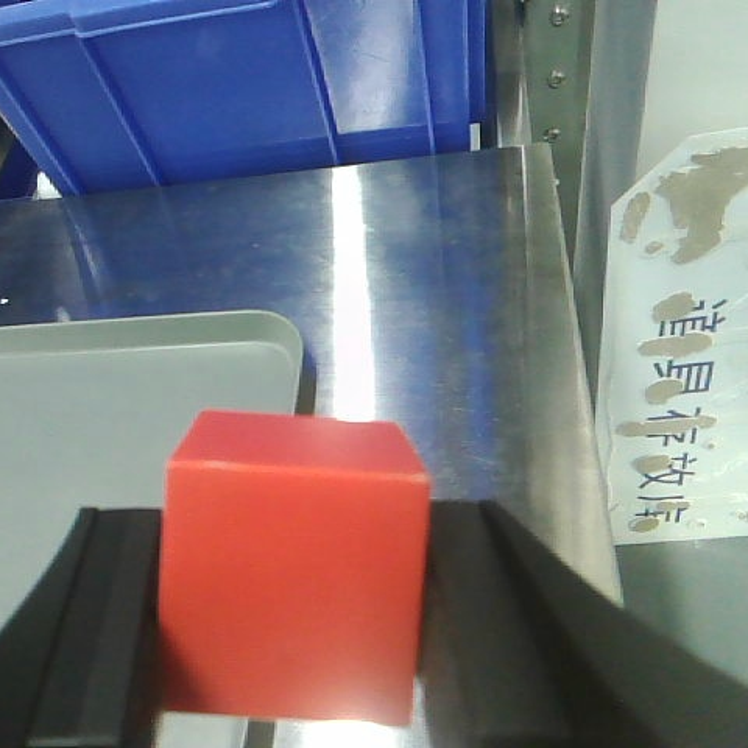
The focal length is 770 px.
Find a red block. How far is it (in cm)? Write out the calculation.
Position in the image: (296, 569)
Endpoints: (161, 560), (424, 575)
Apparent size = √((424 − 161)² + (575 − 560)²) = 263 px
True size ≈ 3.4 cm
Distance from the camera = focal length × true size / apparent size = 770 × 3.4 / 263 = 10.0 cm
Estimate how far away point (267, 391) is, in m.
0.389
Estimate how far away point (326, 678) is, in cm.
10.1
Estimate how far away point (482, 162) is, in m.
0.476
